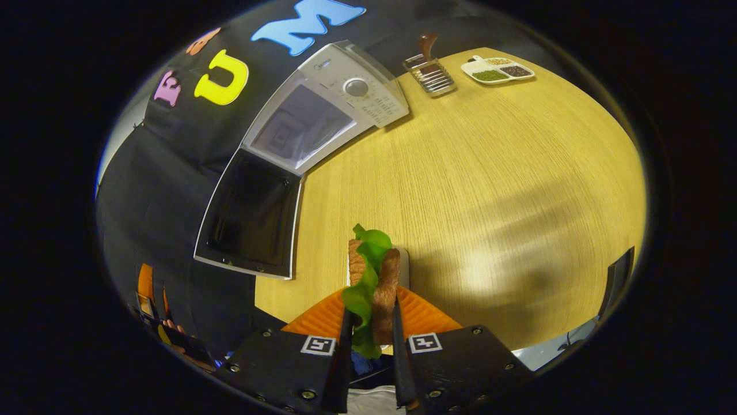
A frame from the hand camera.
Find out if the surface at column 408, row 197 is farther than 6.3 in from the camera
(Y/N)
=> Y
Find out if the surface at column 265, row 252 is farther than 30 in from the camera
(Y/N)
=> N
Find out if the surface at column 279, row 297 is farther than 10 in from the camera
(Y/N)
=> Y
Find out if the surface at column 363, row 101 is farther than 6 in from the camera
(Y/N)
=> Y
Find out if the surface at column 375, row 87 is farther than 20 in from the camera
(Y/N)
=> N
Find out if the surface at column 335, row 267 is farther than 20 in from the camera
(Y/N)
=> N
